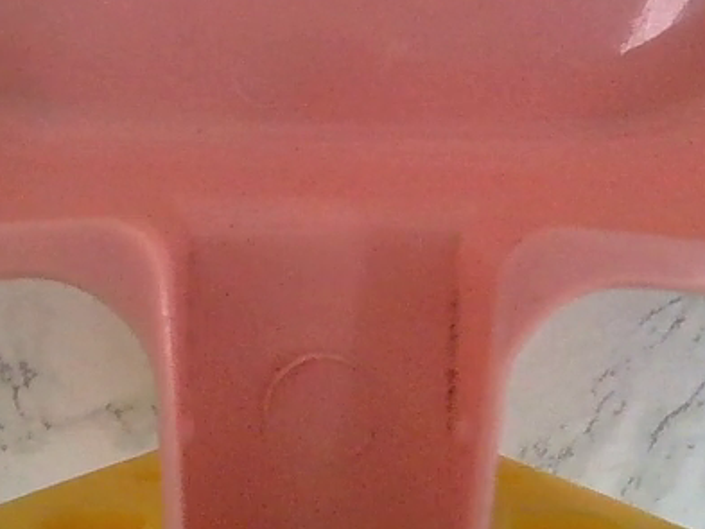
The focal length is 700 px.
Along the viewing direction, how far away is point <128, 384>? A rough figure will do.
9 cm or so.
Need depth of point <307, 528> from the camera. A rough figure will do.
I'd say 6 cm.
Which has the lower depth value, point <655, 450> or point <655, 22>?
Looks like point <655, 22>.
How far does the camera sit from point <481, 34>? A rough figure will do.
Point <481, 34> sits about 8 cm away.
